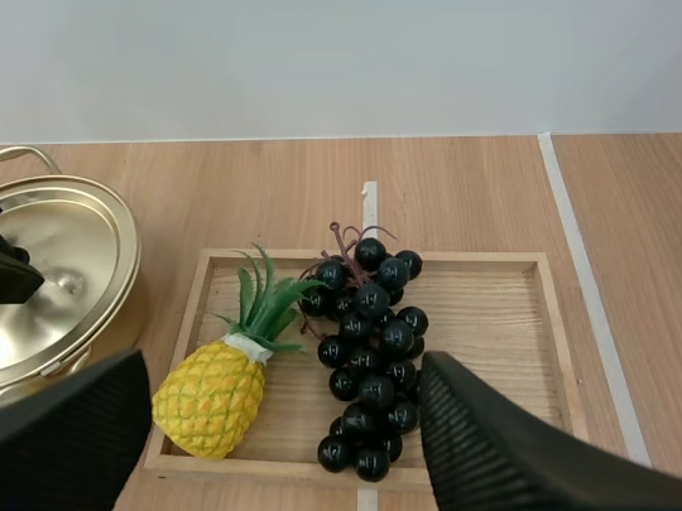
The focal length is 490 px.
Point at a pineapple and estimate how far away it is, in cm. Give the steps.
Position in the image: (207, 401)
Edges: (180, 445), (285, 278)
Size in pixels = sqrt((285 - 180)^2 + (445 - 278)^2) = 197 px
Physical size ≈ 11.3 cm
Depth = focal length * physical size / size in pixels = 490 * 11.3 / 197 = 28.1 cm
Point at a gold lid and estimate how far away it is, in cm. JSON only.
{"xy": [76, 227], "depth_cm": 34.2}
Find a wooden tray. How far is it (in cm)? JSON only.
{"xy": [489, 304], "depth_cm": 35.4}
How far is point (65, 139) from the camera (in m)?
0.499
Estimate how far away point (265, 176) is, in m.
0.457
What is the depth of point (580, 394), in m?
0.320
